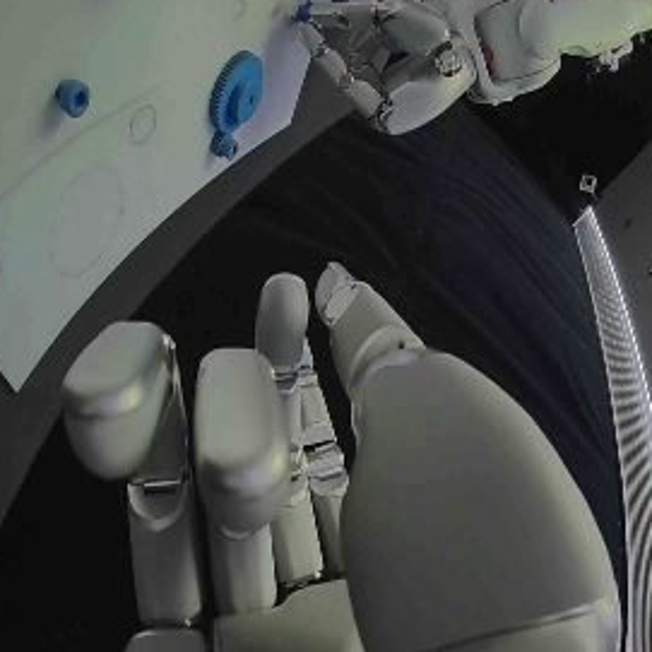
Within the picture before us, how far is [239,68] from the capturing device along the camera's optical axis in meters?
0.246

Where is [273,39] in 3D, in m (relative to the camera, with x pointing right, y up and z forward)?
(-0.058, 0.222, 0.275)

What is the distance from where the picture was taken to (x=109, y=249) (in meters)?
0.229

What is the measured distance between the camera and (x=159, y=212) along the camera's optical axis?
0.272 m

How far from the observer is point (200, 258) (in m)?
0.387

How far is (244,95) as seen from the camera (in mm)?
261

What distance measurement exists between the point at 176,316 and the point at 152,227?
10.1 centimetres

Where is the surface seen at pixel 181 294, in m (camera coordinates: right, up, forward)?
(-0.166, 0.032, 0.359)

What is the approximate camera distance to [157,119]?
0.209 meters

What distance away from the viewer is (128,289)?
29.3cm

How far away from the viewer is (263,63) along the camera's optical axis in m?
0.288

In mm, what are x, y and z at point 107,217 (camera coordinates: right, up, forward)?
(-162, 67, 211)

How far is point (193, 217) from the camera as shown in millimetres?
361
